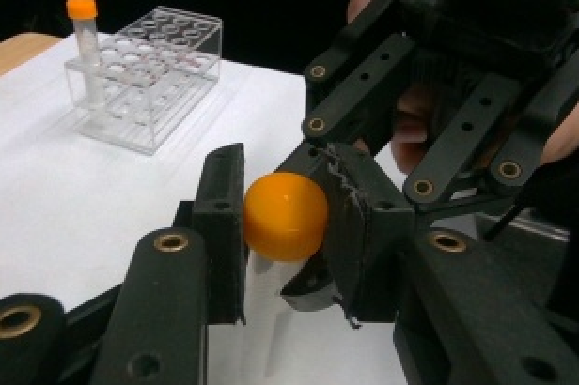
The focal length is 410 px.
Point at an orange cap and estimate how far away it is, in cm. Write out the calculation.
Position in the image: (286, 207)
Edges: (286, 173), (286, 260)
Span in pixels = 260 - 173 = 87 px
Physical span ≈ 2.0 cm
Depth = focal length · physical span / span in pixels = 410 · 2.0 / 87 = 9.4 cm
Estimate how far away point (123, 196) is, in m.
0.328
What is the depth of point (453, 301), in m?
0.056
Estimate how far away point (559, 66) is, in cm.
11.5
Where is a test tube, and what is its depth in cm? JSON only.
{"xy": [81, 4], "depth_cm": 31.6}
